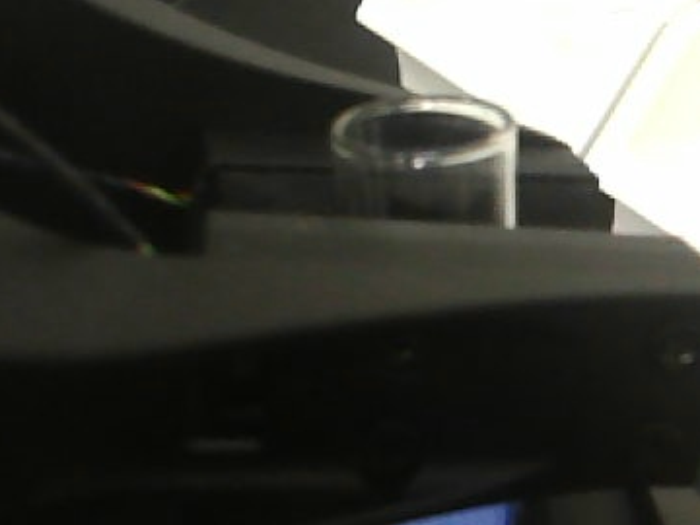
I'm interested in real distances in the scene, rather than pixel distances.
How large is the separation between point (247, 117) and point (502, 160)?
3.7 cm

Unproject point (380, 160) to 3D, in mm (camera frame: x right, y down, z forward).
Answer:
(3, -10, 90)

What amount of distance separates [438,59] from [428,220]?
43.1cm

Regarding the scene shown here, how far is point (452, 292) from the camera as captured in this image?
72 mm

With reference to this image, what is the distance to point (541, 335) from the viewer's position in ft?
0.24

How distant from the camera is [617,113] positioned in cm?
43.0

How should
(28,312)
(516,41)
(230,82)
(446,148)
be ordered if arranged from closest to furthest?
(28,312), (446,148), (230,82), (516,41)

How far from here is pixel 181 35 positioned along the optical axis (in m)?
0.12

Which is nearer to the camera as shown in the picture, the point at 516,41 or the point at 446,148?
the point at 446,148

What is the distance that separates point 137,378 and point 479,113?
47mm

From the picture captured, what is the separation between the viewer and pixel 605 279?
0.08 m

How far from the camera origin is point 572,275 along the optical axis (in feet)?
0.25

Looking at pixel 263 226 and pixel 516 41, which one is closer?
pixel 263 226

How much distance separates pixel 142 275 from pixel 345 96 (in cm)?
5.0

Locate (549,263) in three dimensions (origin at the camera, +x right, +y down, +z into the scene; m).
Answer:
(0.016, 0.000, 0.077)

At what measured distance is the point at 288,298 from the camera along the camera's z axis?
0.07 metres

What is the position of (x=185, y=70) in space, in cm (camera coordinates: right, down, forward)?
(-1.9, -2.2, 11.5)

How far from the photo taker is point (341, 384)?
7.0cm

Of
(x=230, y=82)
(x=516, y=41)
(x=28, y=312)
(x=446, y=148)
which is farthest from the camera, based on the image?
(x=516, y=41)

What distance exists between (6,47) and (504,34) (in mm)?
463

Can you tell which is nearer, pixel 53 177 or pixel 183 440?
pixel 183 440

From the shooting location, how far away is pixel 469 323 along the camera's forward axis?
0.07 metres

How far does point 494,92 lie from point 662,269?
1.364ft
